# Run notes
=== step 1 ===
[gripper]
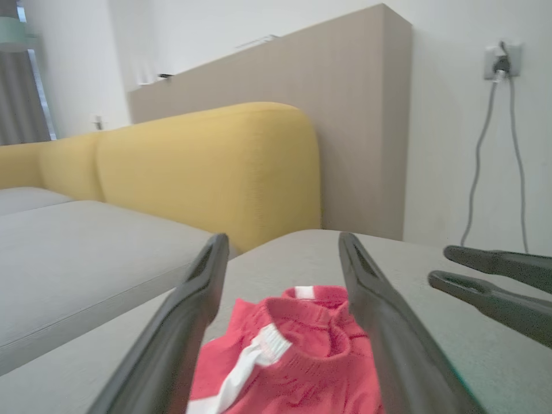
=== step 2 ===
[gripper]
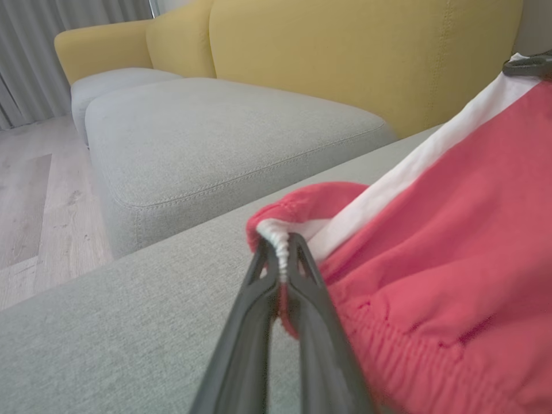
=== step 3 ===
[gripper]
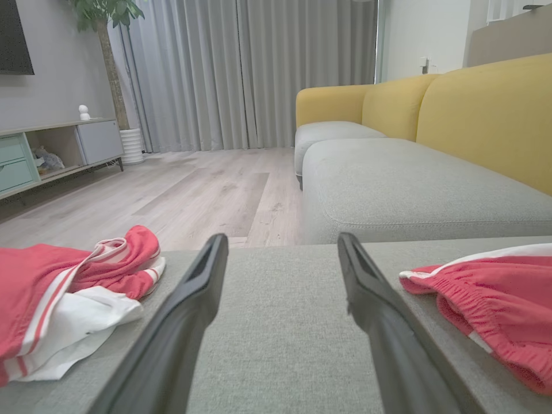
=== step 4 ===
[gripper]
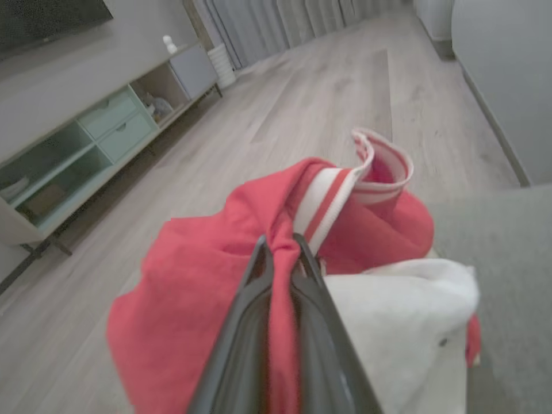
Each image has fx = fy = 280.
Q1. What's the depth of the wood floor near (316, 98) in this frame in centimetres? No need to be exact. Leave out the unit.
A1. 166

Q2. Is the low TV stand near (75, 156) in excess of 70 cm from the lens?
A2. yes

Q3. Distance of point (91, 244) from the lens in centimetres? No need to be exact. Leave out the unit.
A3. 139

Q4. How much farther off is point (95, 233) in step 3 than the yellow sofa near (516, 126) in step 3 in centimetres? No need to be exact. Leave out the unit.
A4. 63

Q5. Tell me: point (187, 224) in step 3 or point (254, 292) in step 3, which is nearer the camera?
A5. point (254, 292) in step 3

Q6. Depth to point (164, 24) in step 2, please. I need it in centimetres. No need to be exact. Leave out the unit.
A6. 173

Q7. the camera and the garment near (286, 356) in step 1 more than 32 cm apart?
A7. no

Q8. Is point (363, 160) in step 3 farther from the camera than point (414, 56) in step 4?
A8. no

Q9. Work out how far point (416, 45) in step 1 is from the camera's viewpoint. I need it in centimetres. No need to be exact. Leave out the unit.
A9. 88

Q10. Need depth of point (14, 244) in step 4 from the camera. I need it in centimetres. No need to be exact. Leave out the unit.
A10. 137

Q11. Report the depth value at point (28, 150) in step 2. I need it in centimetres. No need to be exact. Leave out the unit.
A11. 186

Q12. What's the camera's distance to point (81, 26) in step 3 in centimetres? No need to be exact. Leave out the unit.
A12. 267

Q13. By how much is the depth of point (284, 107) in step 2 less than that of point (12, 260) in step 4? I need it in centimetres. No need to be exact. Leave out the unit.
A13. 83

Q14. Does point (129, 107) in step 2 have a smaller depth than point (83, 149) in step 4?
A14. yes

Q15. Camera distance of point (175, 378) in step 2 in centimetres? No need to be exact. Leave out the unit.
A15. 13

